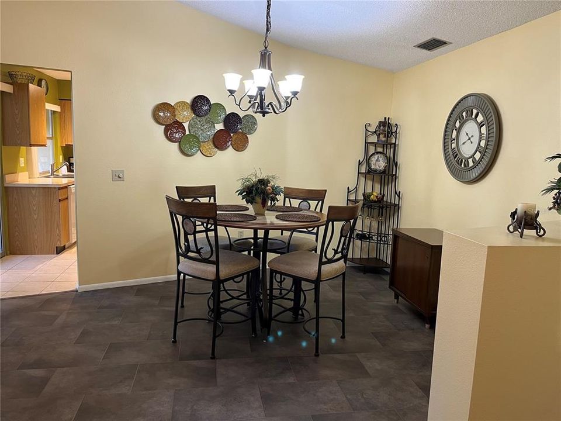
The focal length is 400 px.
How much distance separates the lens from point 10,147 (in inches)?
196

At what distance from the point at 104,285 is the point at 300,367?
2313 millimetres

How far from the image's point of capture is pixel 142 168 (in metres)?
3.99

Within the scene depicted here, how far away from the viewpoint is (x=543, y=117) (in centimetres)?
273

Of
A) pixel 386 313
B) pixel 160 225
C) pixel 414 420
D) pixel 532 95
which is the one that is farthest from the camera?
pixel 160 225

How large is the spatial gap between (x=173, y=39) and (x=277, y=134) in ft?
4.75

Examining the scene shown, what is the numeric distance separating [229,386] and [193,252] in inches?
37.1

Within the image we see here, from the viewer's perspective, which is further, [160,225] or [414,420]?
[160,225]

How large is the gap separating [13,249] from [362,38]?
186 inches

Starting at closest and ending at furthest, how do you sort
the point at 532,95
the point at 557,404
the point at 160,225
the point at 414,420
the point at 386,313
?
the point at 557,404
the point at 414,420
the point at 532,95
the point at 386,313
the point at 160,225

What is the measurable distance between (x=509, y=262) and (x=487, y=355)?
360mm

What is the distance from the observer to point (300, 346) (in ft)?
9.48

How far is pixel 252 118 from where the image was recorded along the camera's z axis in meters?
4.41

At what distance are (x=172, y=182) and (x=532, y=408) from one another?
3.50 meters

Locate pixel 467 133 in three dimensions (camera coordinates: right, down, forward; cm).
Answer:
(161, -66, 344)

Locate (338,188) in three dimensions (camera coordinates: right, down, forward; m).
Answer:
(0.69, -0.26, 4.82)

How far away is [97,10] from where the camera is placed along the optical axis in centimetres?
359

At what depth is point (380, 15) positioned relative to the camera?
3154 mm

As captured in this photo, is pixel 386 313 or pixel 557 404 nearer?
pixel 557 404

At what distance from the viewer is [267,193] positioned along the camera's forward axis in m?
3.22

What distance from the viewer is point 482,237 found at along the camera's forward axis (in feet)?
5.09

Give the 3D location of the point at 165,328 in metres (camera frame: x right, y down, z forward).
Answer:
(-0.89, 0.91, 3.10)

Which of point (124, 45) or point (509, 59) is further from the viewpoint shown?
point (124, 45)
